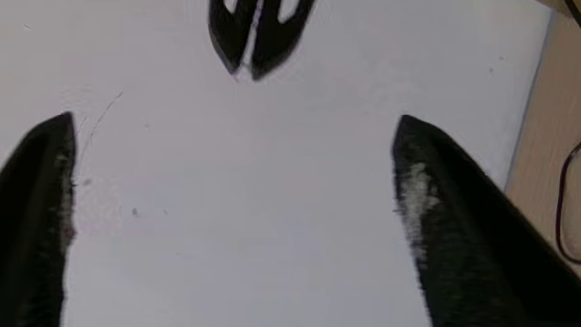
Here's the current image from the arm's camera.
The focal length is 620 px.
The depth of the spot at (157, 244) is 498 millimeters.
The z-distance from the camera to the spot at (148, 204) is 499 millimeters.
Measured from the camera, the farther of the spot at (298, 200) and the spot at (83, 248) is the spot at (298, 200).
